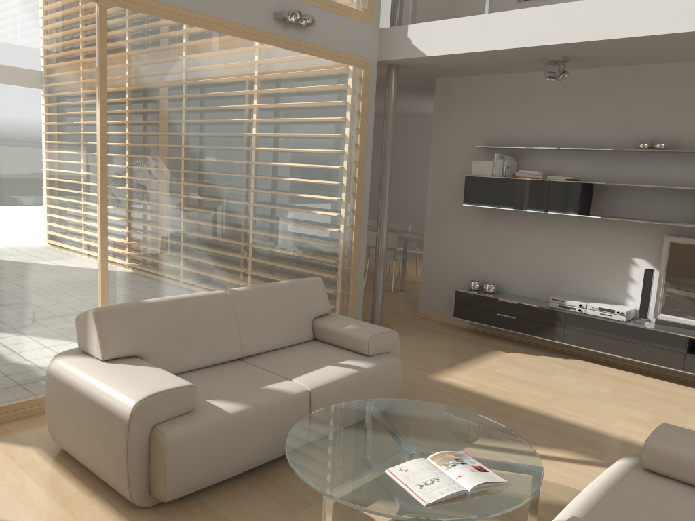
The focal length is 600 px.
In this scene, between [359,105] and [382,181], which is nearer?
[359,105]

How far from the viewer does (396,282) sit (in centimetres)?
908

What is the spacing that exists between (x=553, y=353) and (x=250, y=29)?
13.2 feet

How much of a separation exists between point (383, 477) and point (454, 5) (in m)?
5.43

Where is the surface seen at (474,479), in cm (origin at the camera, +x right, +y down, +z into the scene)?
(53, 92, 252)

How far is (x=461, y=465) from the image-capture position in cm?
263

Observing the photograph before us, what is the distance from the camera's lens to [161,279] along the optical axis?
4.38 meters

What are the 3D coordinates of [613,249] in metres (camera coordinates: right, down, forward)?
(2.46, -0.10, 5.55)

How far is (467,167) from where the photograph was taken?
6491mm

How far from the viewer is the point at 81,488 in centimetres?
303

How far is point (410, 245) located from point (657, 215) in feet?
21.7

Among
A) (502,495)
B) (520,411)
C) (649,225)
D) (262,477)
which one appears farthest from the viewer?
(649,225)

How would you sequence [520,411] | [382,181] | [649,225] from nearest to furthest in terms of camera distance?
1. [520,411]
2. [649,225]
3. [382,181]

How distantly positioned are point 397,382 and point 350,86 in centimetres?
290

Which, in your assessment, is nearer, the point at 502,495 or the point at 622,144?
the point at 502,495

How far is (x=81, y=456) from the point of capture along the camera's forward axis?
10.2ft

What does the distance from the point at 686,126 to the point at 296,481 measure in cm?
433

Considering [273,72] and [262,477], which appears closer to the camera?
[262,477]

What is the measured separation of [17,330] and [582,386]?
4.19 m

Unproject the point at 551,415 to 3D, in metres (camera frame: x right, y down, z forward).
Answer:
(1.46, 1.11, 4.30)

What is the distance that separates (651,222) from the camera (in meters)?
5.05

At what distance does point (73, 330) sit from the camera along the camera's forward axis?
397 centimetres

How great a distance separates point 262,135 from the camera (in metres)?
4.89
